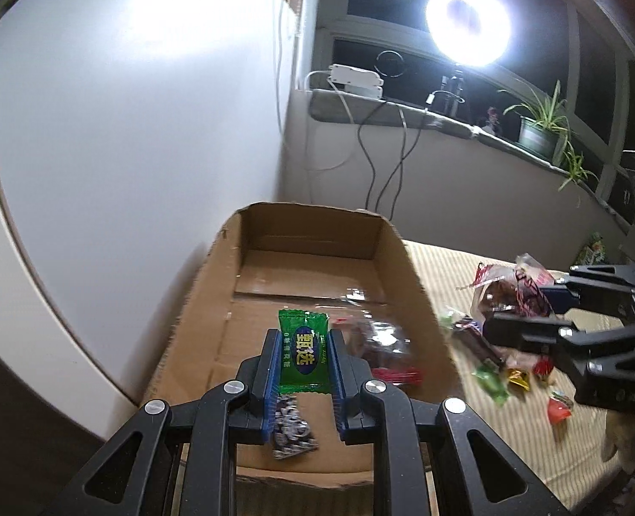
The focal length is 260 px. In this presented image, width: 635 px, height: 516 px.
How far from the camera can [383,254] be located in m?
0.29

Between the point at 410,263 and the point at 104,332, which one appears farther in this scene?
the point at 410,263

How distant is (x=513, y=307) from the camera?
0.10m

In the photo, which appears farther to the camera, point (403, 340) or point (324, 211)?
point (324, 211)

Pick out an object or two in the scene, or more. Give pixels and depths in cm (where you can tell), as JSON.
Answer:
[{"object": "clear red-edged packet", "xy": [377, 349]}, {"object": "white curved wall", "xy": [138, 156], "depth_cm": 13.1}, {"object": "open cardboard box", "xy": [309, 236], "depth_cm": 30.7}, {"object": "lamp", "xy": [467, 22]}, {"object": "black-and-white snack packet", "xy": [292, 432], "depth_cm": 13.9}, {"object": "plant", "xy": [542, 122]}]

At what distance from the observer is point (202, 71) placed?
173 millimetres

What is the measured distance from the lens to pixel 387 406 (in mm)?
67

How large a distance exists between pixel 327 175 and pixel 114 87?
0.59 m

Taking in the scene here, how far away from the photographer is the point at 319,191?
674 millimetres

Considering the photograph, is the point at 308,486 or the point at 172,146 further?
the point at 172,146

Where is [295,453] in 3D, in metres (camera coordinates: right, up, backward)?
(-0.012, -0.121, -0.129)

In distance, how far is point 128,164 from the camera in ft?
0.40

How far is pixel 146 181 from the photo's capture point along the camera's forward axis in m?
0.15

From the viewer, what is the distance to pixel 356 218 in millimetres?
294

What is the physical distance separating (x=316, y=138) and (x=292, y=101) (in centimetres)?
11.0

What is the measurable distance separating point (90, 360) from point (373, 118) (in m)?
0.65

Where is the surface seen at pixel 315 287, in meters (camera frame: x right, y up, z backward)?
(-0.002, -0.030, -0.267)

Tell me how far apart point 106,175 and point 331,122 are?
0.56 m
